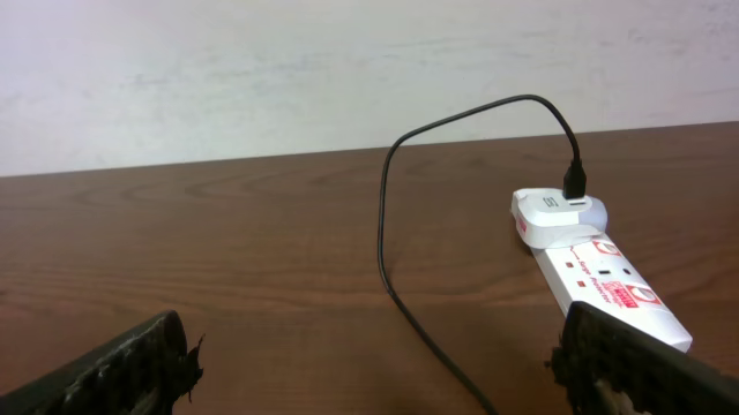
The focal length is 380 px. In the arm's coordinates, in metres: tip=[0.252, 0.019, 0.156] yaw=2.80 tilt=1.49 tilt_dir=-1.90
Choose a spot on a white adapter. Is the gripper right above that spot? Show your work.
White adapter: at (591, 276)
Spot straight below the gripper: below the image
Offset right in the image ~ 0.158 m
Offset up in the image ~ 0.160 m
Image right, in the arm's axes = (cos(yaw), sin(yaw)) = (cos(2.80), sin(2.80)) = (-0.942, 0.335)
Image up, in the arm's axes = (-sin(yaw), cos(yaw)) = (-0.335, -0.942)
Move = offset right * image right + offset up * image up = 0.158 * (-0.942, 0.335) + 0.160 * (-0.335, -0.942) = (-0.202, -0.098) m
Target = tip + move = (0.252, 0.019) + (-0.202, -0.098) = (0.050, -0.079) m
Length of the move = sqrt((-0.202)**2 + (-0.098)**2) = 0.225 m
Lined up (within 0.02 m)? 0.225 >= 0.02, so no
